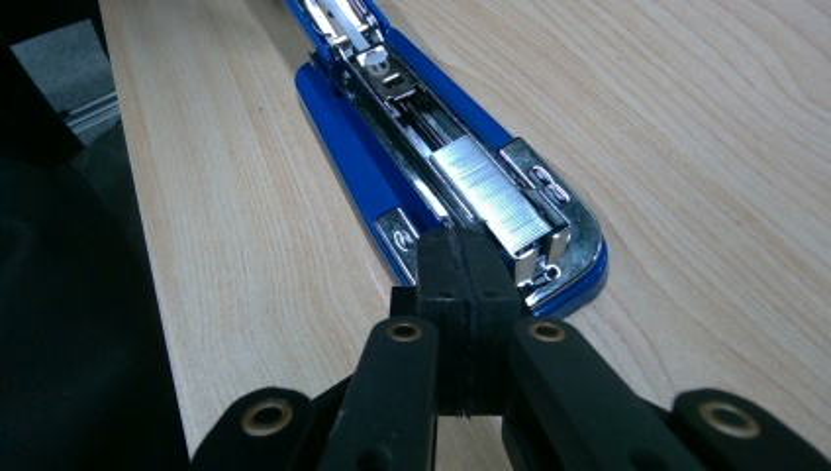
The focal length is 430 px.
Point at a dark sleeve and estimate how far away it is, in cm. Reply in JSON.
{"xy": [87, 397], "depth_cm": 13.9}
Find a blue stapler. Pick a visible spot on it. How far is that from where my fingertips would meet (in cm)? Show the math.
Where the fingertips would meet: pixel (448, 260), depth ≈ 11.2 cm
Blue stapler: pixel (438, 171), depth ≈ 11.2 cm
Forward = object depth - fingertip depth = 11.2 - 11.2 = 0.0 cm
Right of the fingertips ≈ -0.3 cm
Down from the fingertips ≈ -2.3 cm
Straight-line distance = sqrt(forward^2 + right^2 + down^2) = sqrt(0.0^2 + (-0.3)^2 + (-2.3)^2) = 2.3 cm
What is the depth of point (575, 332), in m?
0.070
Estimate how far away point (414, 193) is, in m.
0.121
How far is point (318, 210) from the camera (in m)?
0.150
